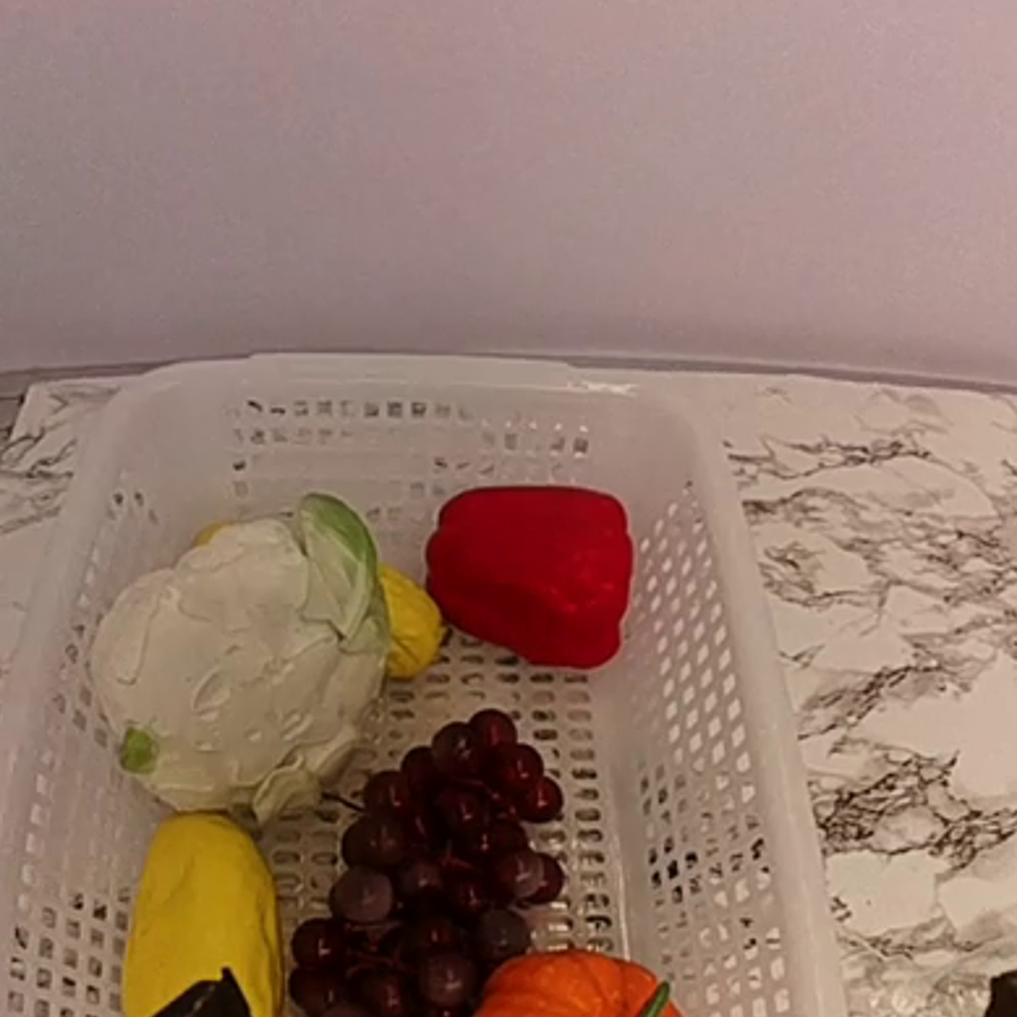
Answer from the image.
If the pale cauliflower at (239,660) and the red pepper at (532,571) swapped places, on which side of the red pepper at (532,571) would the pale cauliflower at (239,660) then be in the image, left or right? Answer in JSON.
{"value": "right"}
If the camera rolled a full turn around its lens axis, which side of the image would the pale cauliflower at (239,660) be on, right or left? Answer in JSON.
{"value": "left"}
